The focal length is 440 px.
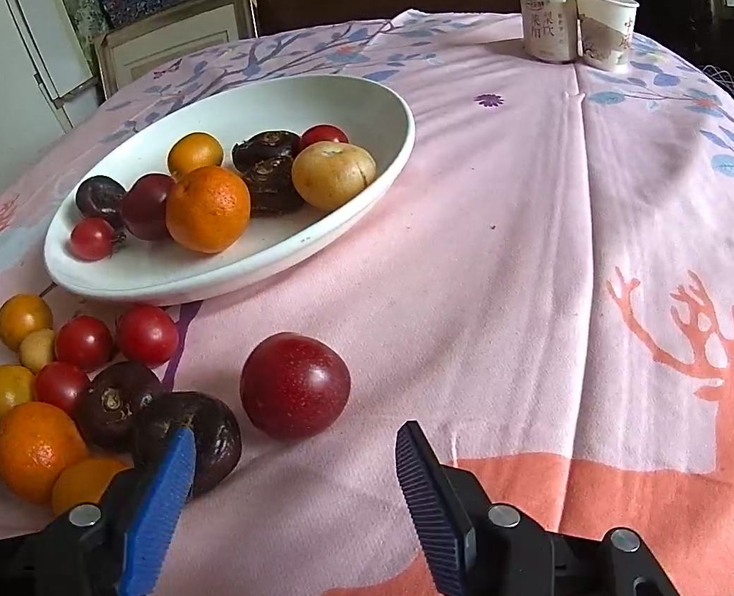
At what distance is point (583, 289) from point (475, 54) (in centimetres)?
36.7

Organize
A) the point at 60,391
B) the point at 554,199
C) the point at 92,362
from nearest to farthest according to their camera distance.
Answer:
the point at 60,391 → the point at 92,362 → the point at 554,199

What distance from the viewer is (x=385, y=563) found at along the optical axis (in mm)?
119

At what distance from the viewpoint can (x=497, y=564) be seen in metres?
0.067

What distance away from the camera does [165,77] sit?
23.43 inches

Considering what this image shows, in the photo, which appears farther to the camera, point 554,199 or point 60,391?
point 554,199

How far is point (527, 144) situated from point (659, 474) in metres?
0.228

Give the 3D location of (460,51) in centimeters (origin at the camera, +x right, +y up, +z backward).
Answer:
(11.7, 28.3, -44.1)

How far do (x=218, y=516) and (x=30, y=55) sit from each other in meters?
1.627

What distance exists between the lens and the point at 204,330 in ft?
0.657

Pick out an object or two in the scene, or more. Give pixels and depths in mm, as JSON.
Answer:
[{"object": "white oval plate", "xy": [365, 121], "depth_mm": 284}, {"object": "yellow-orange citrus", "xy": [5, 392], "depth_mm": 151}, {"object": "drink can", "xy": [548, 20], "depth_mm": 369}, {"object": "paper cup", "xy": [605, 29], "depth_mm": 343}, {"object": "dark red plum", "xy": [294, 385], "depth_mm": 136}]

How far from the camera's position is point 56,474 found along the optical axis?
4.99 inches

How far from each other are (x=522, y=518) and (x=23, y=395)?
0.690ft

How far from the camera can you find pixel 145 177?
229 mm

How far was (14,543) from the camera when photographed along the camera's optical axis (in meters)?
0.055

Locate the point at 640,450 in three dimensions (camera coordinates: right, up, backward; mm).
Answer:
(103, -52, -130)

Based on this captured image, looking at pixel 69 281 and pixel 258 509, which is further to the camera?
pixel 69 281

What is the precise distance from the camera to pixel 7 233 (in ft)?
1.063
